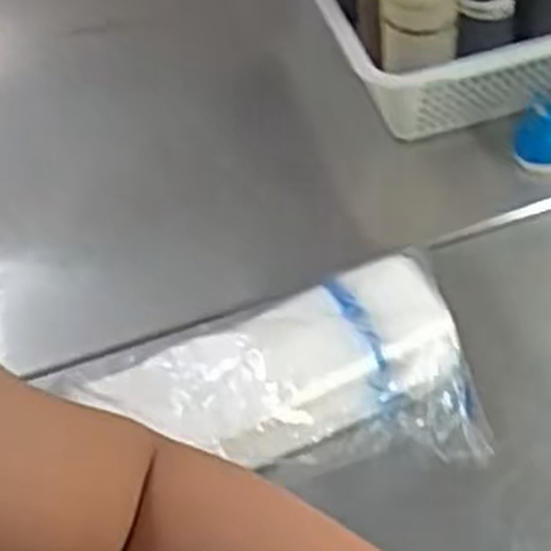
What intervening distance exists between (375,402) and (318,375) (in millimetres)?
45

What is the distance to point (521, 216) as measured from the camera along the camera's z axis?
0.812 meters

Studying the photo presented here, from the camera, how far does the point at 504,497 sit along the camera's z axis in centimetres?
65.3

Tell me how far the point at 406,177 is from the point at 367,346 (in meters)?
0.241

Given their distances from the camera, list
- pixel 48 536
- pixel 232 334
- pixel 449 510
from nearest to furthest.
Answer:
1. pixel 48 536
2. pixel 449 510
3. pixel 232 334

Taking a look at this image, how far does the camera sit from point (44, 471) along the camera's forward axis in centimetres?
39.0

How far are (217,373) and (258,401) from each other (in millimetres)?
35

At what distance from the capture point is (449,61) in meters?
0.772

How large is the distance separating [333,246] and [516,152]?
0.664ft

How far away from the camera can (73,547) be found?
0.401 meters

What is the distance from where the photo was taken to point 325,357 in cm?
70.0

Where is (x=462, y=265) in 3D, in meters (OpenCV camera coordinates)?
(0.150, -0.008, 0.793)

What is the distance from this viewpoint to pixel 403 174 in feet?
2.931

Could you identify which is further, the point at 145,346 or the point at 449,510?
the point at 145,346

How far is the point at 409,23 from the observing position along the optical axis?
0.785 m

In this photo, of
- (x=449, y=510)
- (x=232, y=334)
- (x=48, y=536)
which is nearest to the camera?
(x=48, y=536)

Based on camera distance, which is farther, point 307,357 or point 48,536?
point 307,357

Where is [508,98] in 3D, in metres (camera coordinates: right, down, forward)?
(0.204, -0.155, 0.855)

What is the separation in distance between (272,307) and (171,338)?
0.077 metres

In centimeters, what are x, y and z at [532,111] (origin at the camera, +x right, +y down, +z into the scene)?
(21.2, -13.5, 80.1)

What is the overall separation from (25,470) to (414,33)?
1.720ft

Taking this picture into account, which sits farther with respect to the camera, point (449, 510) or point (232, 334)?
point (232, 334)

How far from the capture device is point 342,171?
35.91 inches
